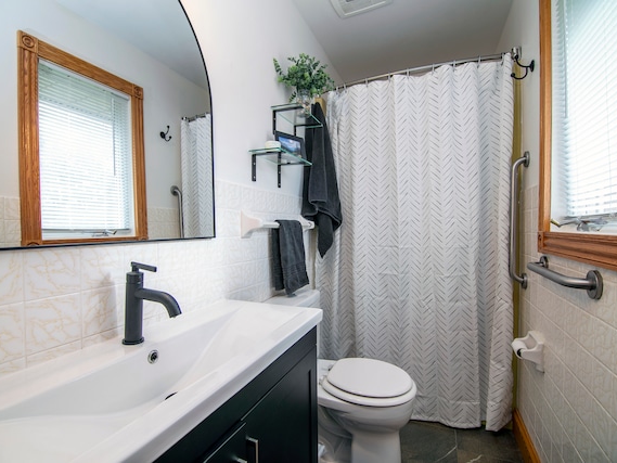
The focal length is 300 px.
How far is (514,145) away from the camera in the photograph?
170 cm

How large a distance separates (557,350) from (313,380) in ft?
2.99

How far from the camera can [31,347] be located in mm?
588

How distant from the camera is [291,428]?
798mm

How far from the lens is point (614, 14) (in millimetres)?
809

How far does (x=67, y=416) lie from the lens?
1.75 feet

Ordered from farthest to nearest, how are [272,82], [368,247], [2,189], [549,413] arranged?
[368,247] → [272,82] → [549,413] → [2,189]

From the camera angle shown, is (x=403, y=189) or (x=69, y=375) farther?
(x=403, y=189)

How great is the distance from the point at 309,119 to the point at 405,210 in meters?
0.80

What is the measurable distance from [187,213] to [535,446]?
1.79 meters

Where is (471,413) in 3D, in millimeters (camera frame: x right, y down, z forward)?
(899, 1011, 1674)

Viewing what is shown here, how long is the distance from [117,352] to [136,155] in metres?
0.52

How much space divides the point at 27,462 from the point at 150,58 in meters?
0.99

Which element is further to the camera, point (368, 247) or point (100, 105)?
point (368, 247)

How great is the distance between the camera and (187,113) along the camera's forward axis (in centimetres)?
101

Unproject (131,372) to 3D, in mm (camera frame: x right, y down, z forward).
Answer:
(-406, 323, 665)

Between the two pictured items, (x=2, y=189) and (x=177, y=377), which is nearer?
(x=2, y=189)

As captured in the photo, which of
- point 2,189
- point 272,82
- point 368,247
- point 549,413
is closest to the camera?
point 2,189

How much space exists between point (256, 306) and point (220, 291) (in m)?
0.18

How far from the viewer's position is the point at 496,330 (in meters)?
1.61

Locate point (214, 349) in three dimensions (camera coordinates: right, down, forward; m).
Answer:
(-0.29, 0.36, 0.89)

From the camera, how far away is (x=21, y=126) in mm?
578

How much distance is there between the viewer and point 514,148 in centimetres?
170
